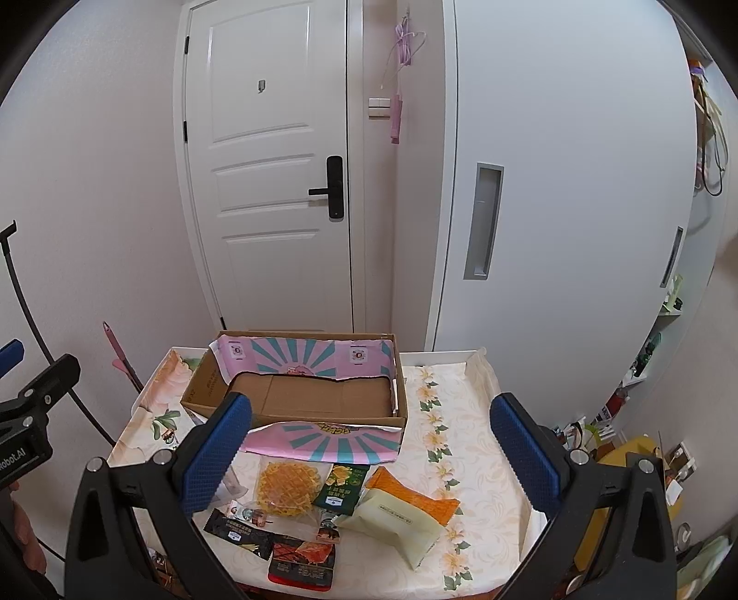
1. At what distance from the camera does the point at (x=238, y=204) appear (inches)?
It's 43.5in away.
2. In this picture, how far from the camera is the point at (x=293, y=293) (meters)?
It's roughly 1.364m from the lens.
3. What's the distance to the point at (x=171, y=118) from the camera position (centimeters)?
79.8cm.
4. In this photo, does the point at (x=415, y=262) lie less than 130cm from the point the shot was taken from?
Yes.
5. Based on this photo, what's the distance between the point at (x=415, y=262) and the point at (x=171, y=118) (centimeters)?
Straight line: 126.3cm.
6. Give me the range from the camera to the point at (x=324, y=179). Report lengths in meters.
Depth: 1.063m.
